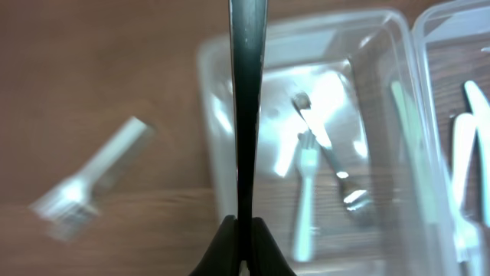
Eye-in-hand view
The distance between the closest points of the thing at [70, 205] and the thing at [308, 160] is 19.2 cm.
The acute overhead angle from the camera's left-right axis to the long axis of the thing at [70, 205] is 40 degrees.
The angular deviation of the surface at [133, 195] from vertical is 90 degrees.
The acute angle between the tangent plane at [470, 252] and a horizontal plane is 9 degrees.
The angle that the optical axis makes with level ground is 86 degrees.
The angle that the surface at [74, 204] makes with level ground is 0 degrees.
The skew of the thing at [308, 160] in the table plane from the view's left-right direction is 87 degrees.
